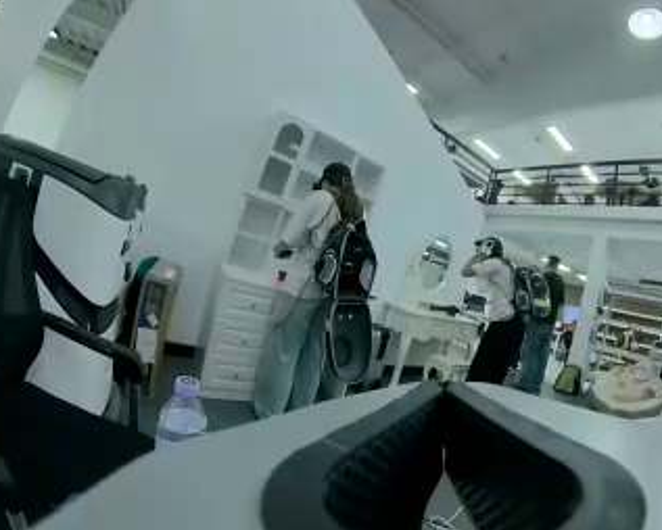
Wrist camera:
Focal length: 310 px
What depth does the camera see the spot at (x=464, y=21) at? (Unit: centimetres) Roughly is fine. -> 451
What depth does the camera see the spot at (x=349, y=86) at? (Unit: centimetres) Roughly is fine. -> 248
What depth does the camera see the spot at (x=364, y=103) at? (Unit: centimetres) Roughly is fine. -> 256
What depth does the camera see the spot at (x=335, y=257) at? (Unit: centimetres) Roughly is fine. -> 164
